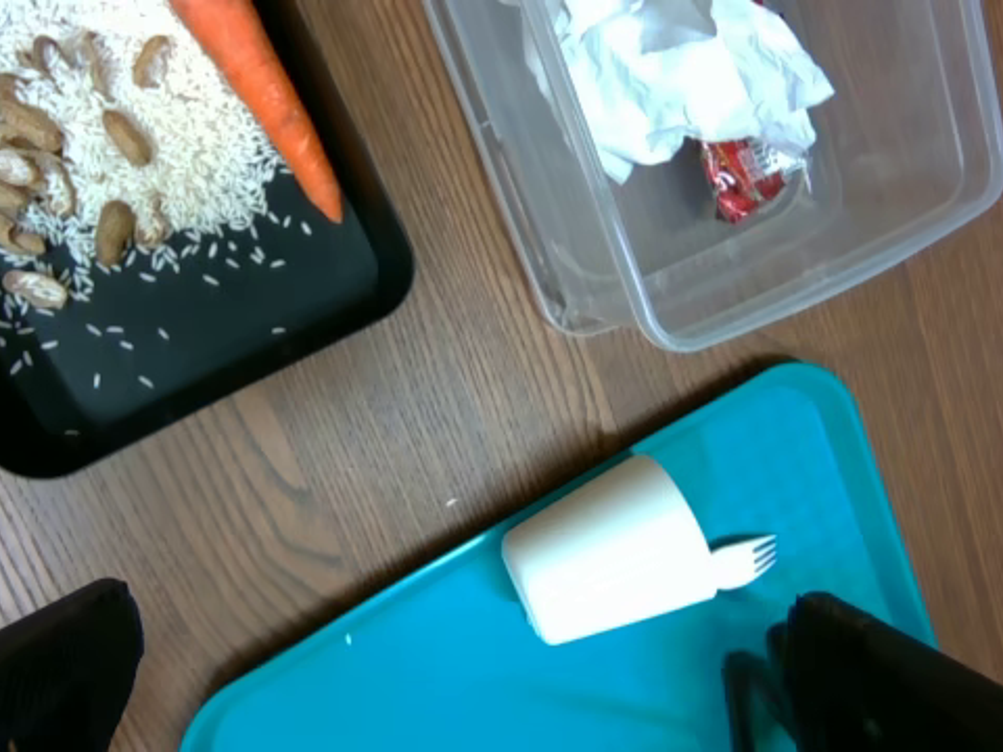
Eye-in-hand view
Input: If the photo is rotated 180 degrees, on which side of the white cup does the carrot appear, right or left?
Output: right
Input: Does the white cup sit sideways between the carrot and the image's left edge?
Output: no
Input: Cropping away the upper part of the picture bit by bit, which of the white cup or the carrot is the last to remain?
Output: the white cup
